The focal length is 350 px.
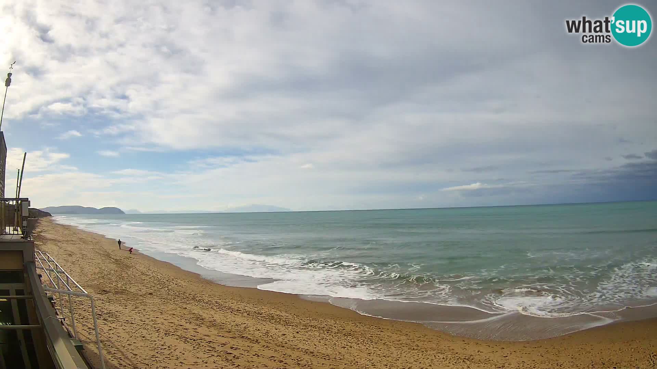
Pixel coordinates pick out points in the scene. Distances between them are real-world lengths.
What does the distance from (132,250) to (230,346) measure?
2526 cm

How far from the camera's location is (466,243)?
34.3 m

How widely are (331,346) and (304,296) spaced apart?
19.6 ft

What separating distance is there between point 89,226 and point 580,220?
315 ft

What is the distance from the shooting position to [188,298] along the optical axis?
13625 mm

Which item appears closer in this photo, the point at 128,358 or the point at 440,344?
the point at 128,358

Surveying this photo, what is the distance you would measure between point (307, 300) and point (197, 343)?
615 centimetres

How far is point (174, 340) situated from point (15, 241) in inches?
170

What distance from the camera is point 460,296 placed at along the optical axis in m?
14.4

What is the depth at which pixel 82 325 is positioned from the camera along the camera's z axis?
9.02 metres

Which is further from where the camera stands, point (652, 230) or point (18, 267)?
point (652, 230)

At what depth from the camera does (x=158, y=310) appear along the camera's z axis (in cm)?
1148

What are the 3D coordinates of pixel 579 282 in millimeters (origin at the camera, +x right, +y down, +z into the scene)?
(11911, 4646, 16438)

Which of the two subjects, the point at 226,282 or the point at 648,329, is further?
the point at 226,282

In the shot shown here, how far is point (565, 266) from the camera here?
810 inches

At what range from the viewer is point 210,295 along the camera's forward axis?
14469 millimetres

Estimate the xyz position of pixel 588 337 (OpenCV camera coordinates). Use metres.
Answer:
(7.33, 4.33, 9.80)

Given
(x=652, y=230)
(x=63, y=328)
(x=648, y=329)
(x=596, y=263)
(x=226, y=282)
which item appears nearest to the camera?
(x=63, y=328)

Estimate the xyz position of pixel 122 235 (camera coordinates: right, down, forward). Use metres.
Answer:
(-28.40, 7.09, 47.78)

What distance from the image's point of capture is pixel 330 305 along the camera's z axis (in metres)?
13.5

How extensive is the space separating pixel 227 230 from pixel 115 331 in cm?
5663

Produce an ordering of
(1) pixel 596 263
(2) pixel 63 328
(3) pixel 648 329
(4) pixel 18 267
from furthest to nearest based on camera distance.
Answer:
(1) pixel 596 263, (3) pixel 648 329, (4) pixel 18 267, (2) pixel 63 328

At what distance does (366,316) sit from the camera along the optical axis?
12.0 meters
